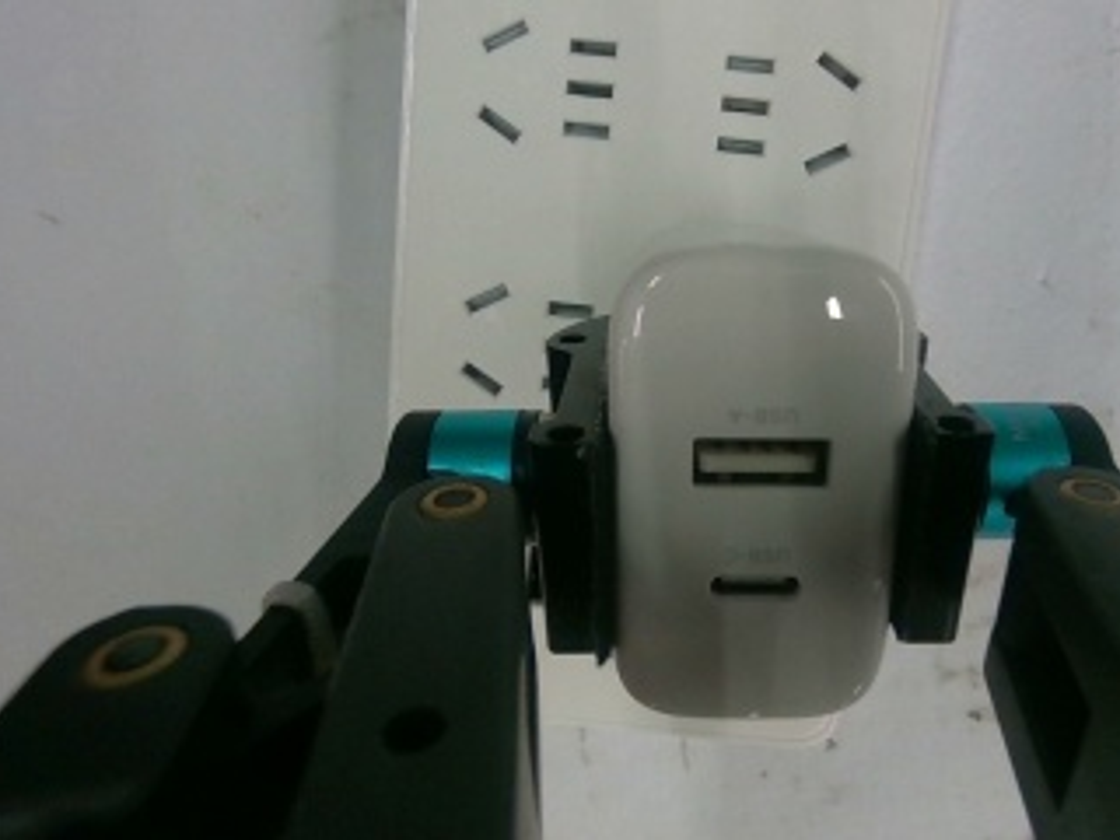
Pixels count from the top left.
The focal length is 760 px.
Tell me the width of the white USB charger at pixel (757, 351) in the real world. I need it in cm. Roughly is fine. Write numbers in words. three centimetres
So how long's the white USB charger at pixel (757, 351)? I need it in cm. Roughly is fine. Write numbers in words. six centimetres
